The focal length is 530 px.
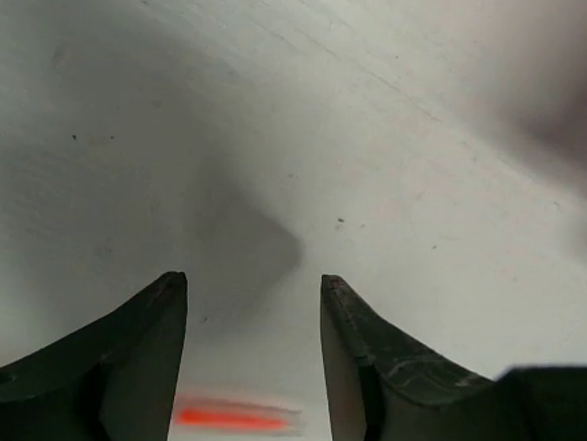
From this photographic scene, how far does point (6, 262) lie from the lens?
14.0 cm

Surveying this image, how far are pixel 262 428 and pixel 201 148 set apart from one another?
4.89 inches

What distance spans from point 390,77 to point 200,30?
0.173ft

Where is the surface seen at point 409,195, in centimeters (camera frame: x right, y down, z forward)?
(3.6, -0.8, 16.7)

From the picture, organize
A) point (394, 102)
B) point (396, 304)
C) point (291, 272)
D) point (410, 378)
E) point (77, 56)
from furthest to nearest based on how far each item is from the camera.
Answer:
point (396, 304)
point (291, 272)
point (394, 102)
point (77, 56)
point (410, 378)

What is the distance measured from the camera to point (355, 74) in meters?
0.141

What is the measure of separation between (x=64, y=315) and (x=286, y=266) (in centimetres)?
6.9

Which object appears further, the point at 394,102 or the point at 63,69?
the point at 394,102

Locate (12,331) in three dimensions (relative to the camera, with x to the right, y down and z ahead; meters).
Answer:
(-0.084, 0.033, 0.152)

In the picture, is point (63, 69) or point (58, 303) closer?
point (63, 69)

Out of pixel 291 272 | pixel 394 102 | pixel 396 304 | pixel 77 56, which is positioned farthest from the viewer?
pixel 396 304

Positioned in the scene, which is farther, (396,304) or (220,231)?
(396,304)

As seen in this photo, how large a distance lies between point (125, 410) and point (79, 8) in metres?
0.085

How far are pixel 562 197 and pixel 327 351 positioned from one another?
10.9 centimetres

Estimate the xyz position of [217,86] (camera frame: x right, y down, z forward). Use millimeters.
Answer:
(-19, -34, 132)

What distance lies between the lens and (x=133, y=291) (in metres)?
0.157

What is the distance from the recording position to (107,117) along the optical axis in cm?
12.8

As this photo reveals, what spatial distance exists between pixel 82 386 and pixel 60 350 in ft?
0.059

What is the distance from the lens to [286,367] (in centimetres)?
19.4

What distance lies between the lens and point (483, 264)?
19.4cm

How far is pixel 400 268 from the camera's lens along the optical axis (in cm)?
18.3

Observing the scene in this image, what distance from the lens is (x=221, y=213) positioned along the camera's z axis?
5.97 inches

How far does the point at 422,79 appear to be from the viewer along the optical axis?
0.147 m
